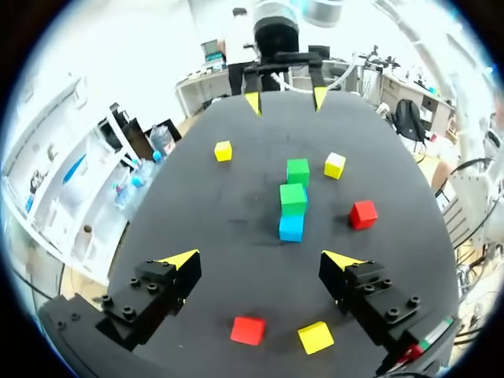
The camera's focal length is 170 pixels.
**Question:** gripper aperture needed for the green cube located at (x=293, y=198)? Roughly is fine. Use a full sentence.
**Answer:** The physical width of the green cube located at (x=293, y=198) comes out to 32 mm.

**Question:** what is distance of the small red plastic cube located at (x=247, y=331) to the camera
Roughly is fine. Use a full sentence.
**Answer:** The camera depth at the small red plastic cube located at (x=247, y=331) is 130 mm.

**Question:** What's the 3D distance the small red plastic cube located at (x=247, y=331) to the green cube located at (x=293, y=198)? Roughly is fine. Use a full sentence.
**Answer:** distance from the small red plastic cube located at (x=247, y=331) to the green cube located at (x=293, y=198) is roughly 164 mm

